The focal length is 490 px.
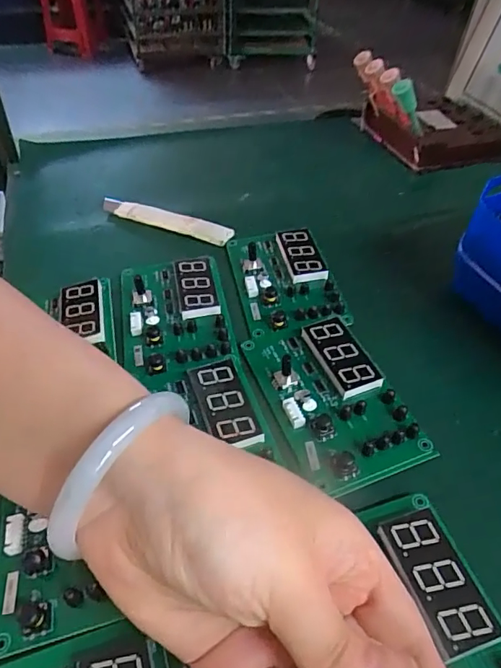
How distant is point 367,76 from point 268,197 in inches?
7.50

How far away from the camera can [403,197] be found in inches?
19.21

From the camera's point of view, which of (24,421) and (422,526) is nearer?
(24,421)

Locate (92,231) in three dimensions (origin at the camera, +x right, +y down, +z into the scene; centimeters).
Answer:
(-14.7, -9.6, 45.2)

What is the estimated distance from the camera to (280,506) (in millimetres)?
151

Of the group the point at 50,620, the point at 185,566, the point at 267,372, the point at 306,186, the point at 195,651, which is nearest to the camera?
the point at 185,566

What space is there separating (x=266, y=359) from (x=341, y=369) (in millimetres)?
50

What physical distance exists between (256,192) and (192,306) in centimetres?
20.3

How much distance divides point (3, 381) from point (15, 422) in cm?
2.0

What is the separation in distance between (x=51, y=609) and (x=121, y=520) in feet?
0.36

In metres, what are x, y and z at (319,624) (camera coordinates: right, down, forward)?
(0.021, 0.087, 0.146)

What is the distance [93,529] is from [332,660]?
0.08 metres

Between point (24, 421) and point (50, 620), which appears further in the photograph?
point (50, 620)

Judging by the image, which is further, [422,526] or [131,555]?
[422,526]

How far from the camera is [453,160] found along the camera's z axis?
1.757 feet

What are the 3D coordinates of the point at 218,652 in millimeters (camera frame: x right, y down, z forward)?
(-11, 106, 162)

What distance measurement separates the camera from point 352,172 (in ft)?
1.72

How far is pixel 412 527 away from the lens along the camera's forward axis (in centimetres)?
23.8

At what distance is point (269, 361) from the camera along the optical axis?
328 millimetres

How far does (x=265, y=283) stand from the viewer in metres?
0.38

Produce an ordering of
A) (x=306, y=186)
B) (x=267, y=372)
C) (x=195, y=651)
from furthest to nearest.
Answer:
(x=306, y=186)
(x=267, y=372)
(x=195, y=651)

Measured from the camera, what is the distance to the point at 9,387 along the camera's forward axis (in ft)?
0.59

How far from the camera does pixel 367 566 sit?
0.546 feet
